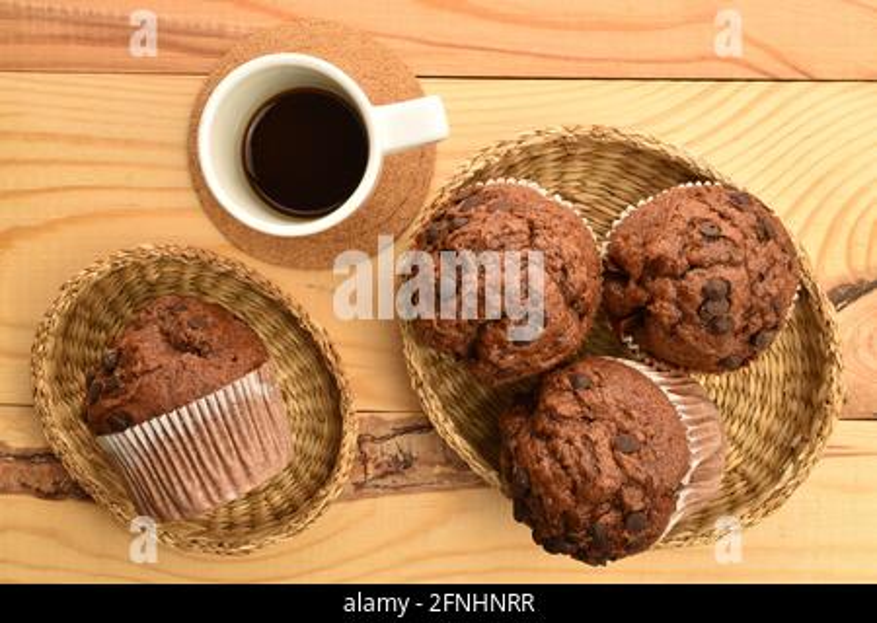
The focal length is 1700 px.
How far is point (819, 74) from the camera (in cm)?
72.7
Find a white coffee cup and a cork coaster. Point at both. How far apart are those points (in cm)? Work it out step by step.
White coffee cup: at (279, 80), depth ≈ 65.8 cm
Cork coaster: at (392, 176), depth ≈ 70.6 cm
Offset across the image ≈ 5.4 cm
Depth offset = 70.6 − 65.8 = 4.8 cm
Straight-line distance = √(offset across the image² + depth offset²) = √(5.4² + 4.8²) = 7.2 cm
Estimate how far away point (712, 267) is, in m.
0.64
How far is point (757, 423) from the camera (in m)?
0.71
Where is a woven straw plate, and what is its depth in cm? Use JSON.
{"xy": [745, 400], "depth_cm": 71.0}
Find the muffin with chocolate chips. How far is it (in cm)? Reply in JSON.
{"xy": [610, 458], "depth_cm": 64.7}
